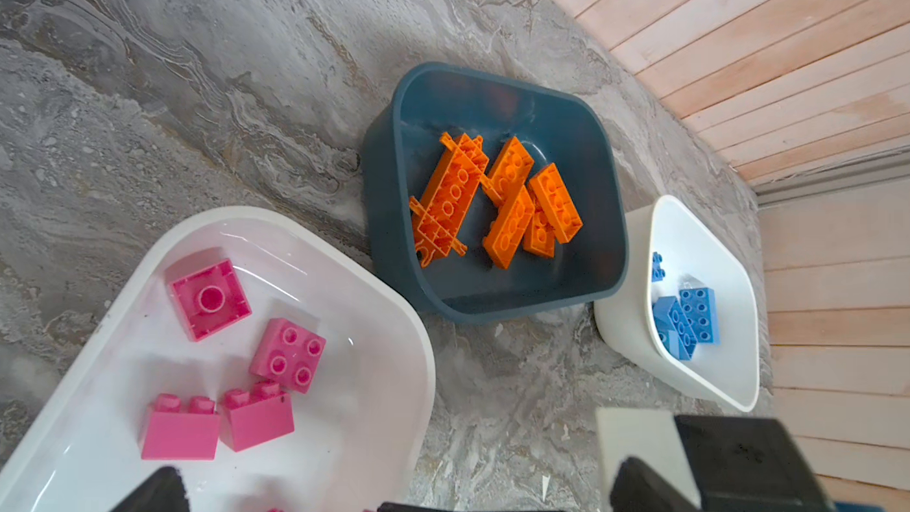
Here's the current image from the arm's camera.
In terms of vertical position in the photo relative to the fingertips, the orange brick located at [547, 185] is further up.
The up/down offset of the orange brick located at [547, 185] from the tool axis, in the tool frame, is 51 mm down.
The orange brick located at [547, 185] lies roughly 347 mm from the fingertips.
